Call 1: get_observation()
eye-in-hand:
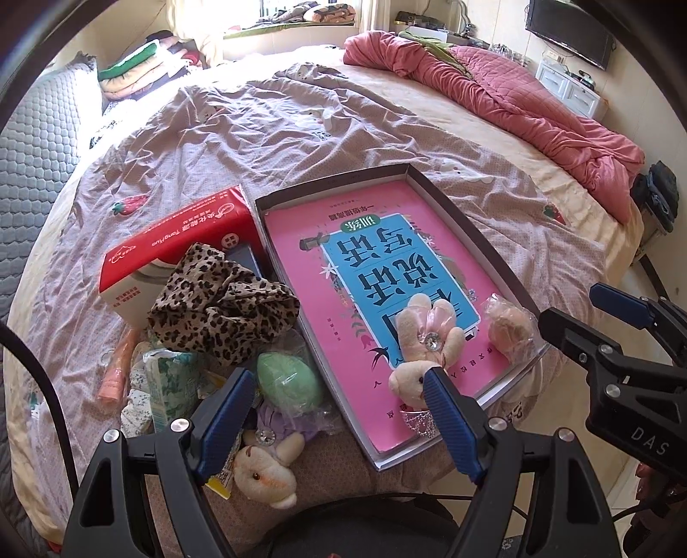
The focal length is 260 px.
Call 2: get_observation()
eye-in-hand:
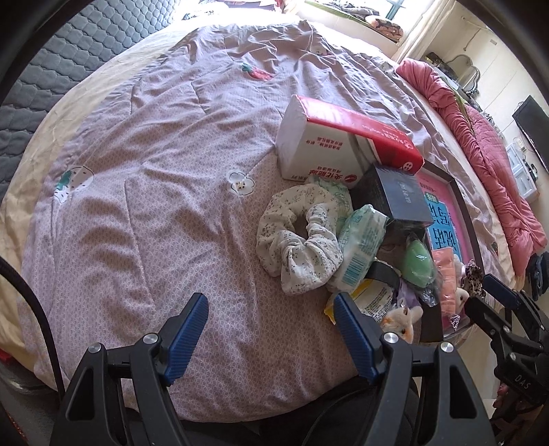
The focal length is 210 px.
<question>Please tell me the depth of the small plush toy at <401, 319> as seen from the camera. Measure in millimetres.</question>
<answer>approximately 161 millimetres</answer>
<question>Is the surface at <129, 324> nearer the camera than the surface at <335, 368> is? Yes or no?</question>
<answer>yes</answer>
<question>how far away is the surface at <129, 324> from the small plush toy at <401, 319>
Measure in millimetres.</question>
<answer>approximately 244 millimetres</answer>
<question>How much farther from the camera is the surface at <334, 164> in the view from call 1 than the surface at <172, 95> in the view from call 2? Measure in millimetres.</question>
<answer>112 millimetres</answer>
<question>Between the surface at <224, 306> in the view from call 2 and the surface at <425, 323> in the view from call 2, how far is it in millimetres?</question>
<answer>approximately 245 millimetres</answer>
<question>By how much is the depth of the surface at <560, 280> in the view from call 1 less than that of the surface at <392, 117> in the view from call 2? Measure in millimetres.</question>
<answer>107 millimetres</answer>
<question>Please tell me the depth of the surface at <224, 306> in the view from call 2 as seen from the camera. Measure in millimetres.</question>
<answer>approximately 167 millimetres</answer>
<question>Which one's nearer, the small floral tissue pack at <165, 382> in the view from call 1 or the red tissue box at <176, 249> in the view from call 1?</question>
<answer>the small floral tissue pack</answer>
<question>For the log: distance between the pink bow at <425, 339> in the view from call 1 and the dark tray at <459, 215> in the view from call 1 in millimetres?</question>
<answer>approximately 178 millimetres</answer>
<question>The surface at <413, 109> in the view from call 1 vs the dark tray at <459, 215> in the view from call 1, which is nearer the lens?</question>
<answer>the dark tray at <459, 215> in the view from call 1</answer>
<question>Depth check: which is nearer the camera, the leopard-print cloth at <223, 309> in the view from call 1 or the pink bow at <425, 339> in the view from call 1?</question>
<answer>the leopard-print cloth</answer>
